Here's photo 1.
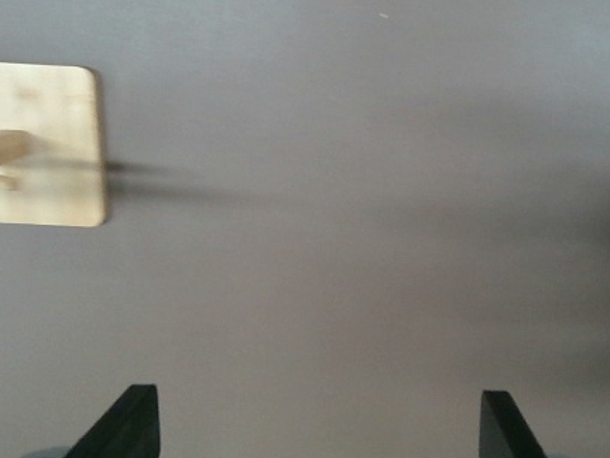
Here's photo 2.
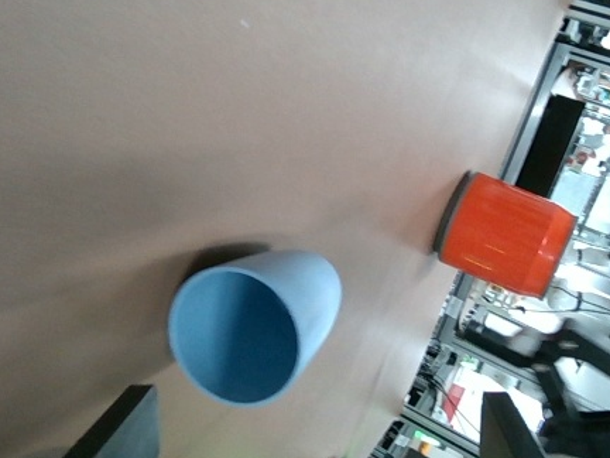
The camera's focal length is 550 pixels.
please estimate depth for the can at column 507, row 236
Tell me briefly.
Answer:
Looks like 89.3 centimeters.
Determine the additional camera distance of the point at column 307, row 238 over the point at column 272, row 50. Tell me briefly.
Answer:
by 14.8 centimeters
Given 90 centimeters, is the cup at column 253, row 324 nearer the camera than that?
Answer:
yes
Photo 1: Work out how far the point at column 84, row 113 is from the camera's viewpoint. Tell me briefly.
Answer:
54.8 centimeters from the camera.
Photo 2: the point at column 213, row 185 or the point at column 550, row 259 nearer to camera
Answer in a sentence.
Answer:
The closer one is the point at column 213, row 185.
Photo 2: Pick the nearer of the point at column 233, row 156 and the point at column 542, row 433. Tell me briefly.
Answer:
Closer: the point at column 233, row 156
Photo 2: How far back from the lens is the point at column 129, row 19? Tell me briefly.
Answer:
20.6 centimeters.
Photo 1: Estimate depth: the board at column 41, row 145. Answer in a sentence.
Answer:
The camera is 56.1 centimeters from the board at column 41, row 145.
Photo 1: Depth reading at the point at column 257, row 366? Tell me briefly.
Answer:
About 63.6 centimeters from the camera.
